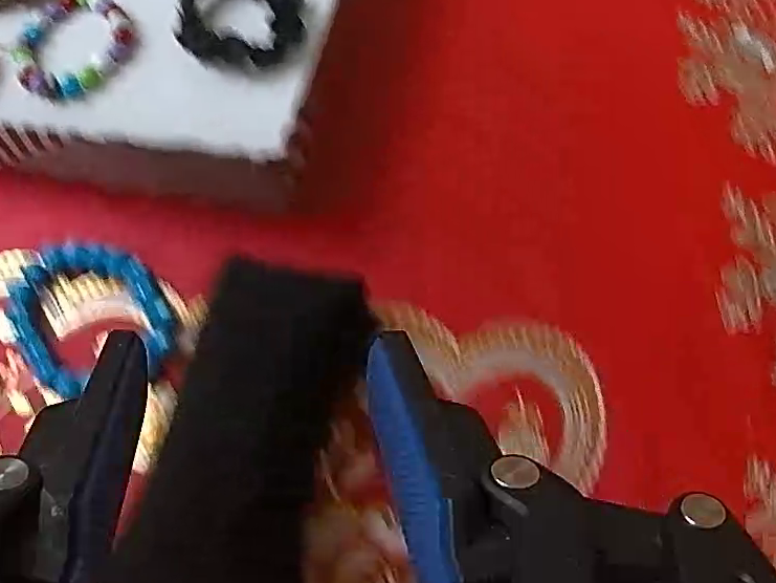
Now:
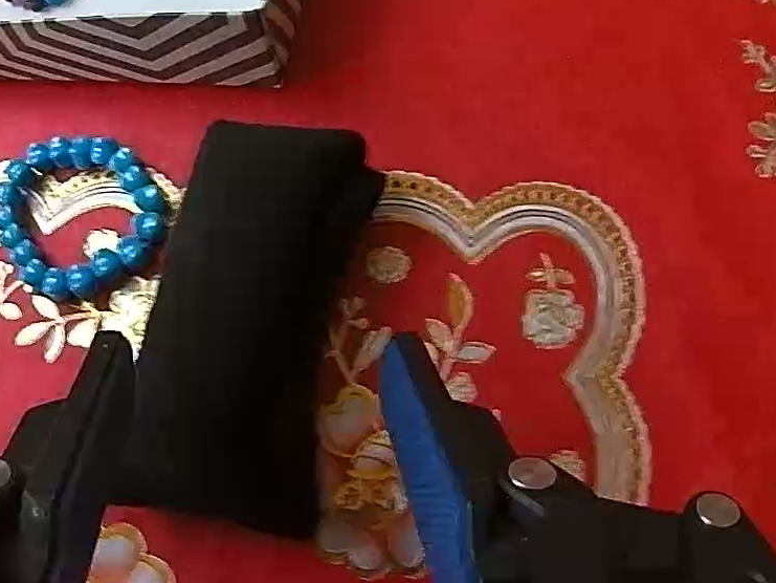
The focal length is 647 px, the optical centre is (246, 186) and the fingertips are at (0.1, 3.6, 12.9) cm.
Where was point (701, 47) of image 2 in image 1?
[684, 196]
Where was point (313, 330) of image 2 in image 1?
[309, 458]
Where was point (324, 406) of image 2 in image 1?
[312, 519]
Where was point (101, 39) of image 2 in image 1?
[122, 156]
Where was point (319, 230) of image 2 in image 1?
[321, 370]
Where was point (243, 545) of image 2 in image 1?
out of view
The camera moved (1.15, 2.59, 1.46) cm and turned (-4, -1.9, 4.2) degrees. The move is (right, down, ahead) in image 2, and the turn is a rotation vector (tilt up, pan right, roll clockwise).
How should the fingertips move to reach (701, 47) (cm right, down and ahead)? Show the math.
Match in image 1: (684, 196)
Lens distortion: too large to triangulate
Depth by eye ≈ 18.2 cm
Right of the camera ≈ 15.9 cm
Down from the camera ≈ -4.9 cm
From the fingertips = (right, down, depth) − fingertips = (15.9, -4.9, 18.2) − (0.1, 3.6, 12.9) = (15.8, -8.5, 5.3) cm
Between the fingers? no
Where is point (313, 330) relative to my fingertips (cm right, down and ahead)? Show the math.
Match in image 1: (309, 458)
Lens distortion: too large to triangulate
Depth by eye ≈ 15.8 cm
Right of the camera = (x − centre x) × depth / focal length = (313 − 246) × 15.8 / 647 = 1.6 cm
Down from the camera = (y − centre y) × depth / focal length = (330 − 186) × 15.8 / 647 = 3.5 cm
From the fingertips = (right, down, depth) − fingertips = (1.6, 3.5, 15.8) − (0.1, 3.6, 12.9) = (1.5, -0.1, 2.9) cm
Between the fingers? no
